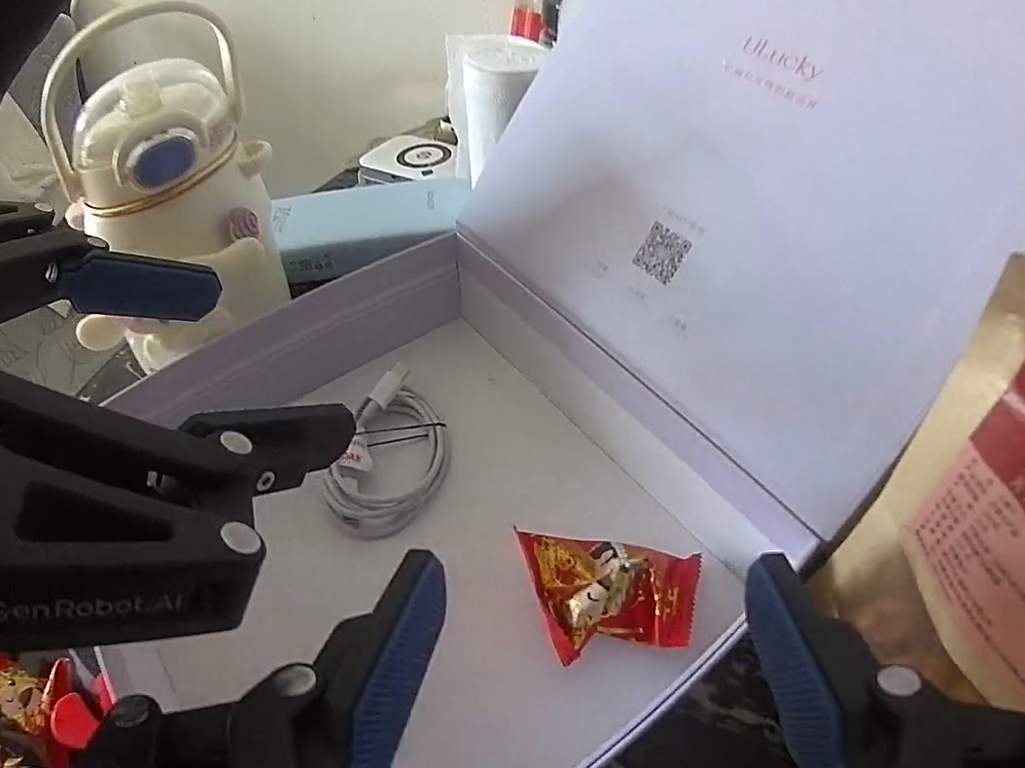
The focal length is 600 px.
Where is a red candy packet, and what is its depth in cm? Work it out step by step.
Pixel: (594, 588)
Opposite edges: (538, 597), (691, 615)
Size in the image = √((691 − 538)² + (615 − 597)²) = 154 px
Actual size ≈ 5.4 cm
Depth = focal length × actual size / size in the image = 600 × 5.4 / 154 = 21.0 cm
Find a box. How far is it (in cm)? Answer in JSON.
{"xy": [729, 246], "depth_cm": 20.4}
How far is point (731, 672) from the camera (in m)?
0.213
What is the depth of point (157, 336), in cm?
20.8
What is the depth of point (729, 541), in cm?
22.8
